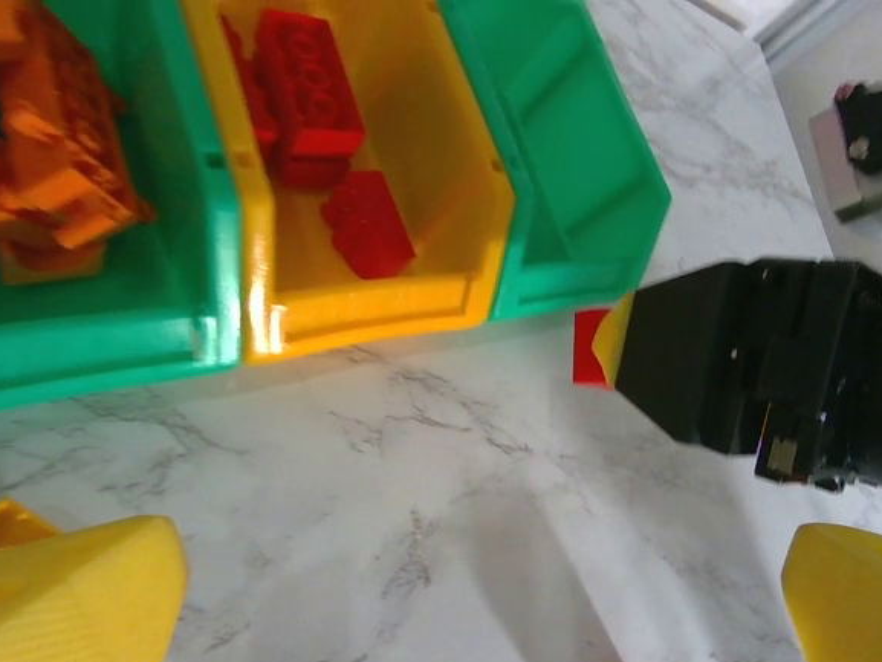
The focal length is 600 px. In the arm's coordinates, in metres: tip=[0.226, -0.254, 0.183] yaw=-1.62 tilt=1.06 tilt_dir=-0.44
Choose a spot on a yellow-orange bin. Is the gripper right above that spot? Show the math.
Yellow-orange bin: pixel (430, 144)
Going straight down, the gripper lands at: (233, 592)
Error right in the image ≈ 0.045 m
Error up in the image ≈ 0.206 m
Image right, in the arm's axes = (cos(yaw), sin(yaw)) = (cos(-1.62), sin(-1.62)) = (-0.049, -0.999)
Image up, in the arm's axes = (-sin(yaw), cos(yaw)) = (0.999, -0.049)
Move = error right * image right + error up * image up = 0.045 * (-0.049, -0.999) + 0.206 * (0.999, -0.049) = (0.204, -0.055) m
New position = tip + move = (0.226, -0.254) + (0.204, -0.055) = (0.430, -0.309) m
Distance to move = sqrt(0.204^2 + (-0.055)^2) = 0.211 m
Lined up (within 0.02 m)? 0.211 >= 0.02, so no
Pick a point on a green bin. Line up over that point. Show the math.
Green bin: pixel (590, 187)
Going straight down, the gripper lands at: (233, 592)
Error right in the image ≈ 0.161 m
Error up in the image ≈ 0.242 m
Image right, in the arm's axes = (cos(yaw), sin(yaw)) = (cos(-1.62), sin(-1.62)) = (-0.049, -0.999)
Image up, in the arm's axes = (-sin(yaw), cos(yaw)) = (0.999, -0.049)
Move = error right * image right + error up * image up = 0.161 * (-0.049, -0.999) + 0.242 * (0.999, -0.049) = (0.234, -0.173) m
New position = tip + move = (0.226, -0.254) + (0.234, -0.173) = (0.460, -0.427) m
Distance to move = sqrt(0.234^2 + (-0.173)^2) = 0.291 m
Lined up before moving (within 0.02 m)? 0.291 >= 0.02, so no
